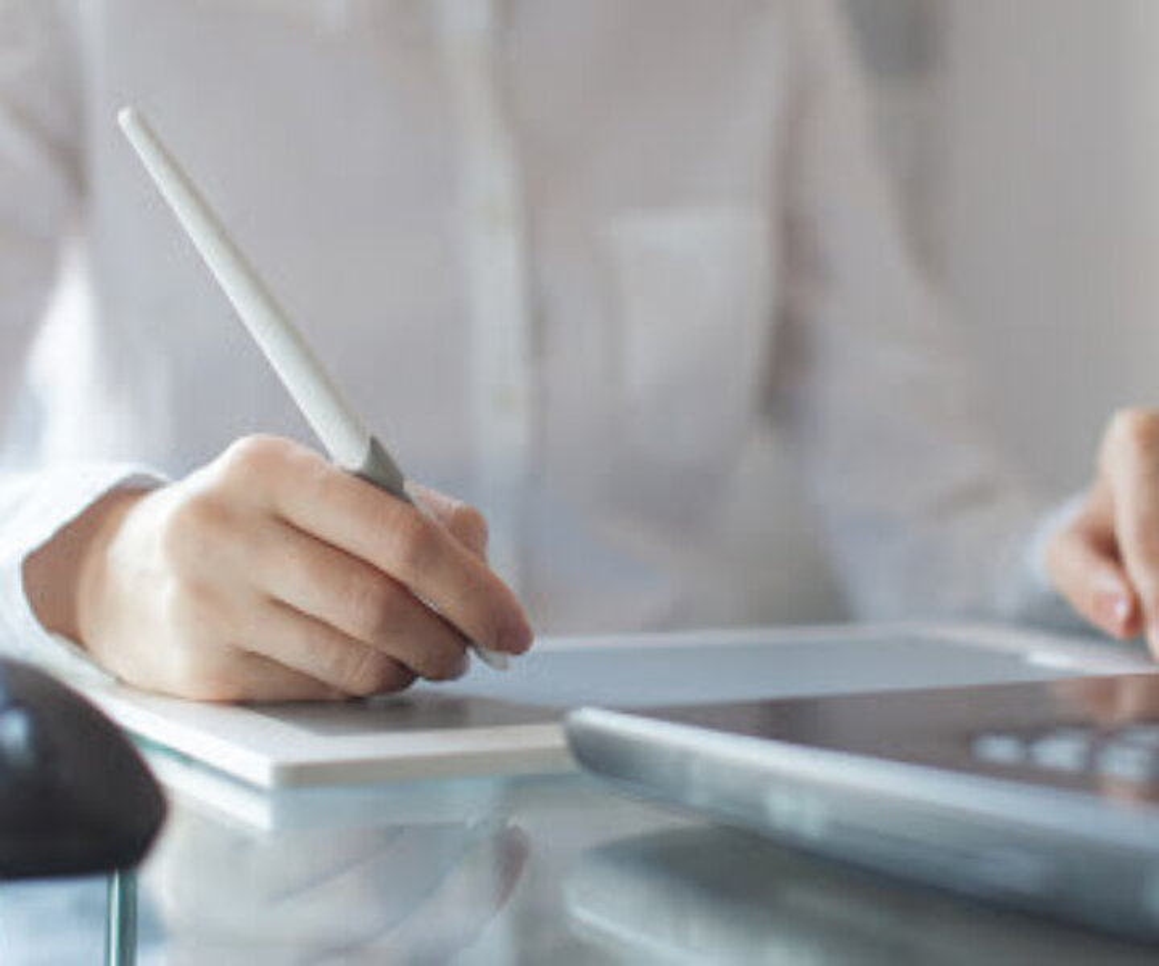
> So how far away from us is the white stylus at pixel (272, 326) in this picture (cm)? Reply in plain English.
66.5cm.
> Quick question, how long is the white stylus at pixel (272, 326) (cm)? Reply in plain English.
Somewhere around 17.3cm.
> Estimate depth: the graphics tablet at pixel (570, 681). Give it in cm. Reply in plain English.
About 71.9cm from the camera.
